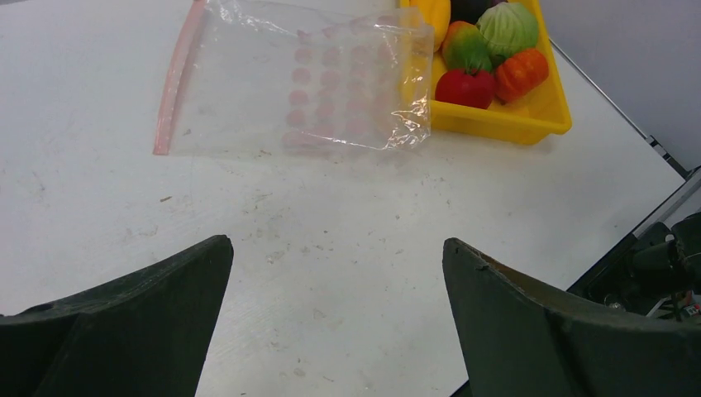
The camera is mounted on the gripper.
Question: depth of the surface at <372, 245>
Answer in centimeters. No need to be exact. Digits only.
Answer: 43

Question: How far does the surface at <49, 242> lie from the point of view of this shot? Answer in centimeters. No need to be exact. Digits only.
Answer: 36

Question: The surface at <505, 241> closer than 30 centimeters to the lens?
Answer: no

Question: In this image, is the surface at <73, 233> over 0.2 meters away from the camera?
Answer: yes

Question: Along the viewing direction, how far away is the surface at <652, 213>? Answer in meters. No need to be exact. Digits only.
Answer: 0.54

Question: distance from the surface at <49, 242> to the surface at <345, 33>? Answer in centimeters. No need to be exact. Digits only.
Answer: 48

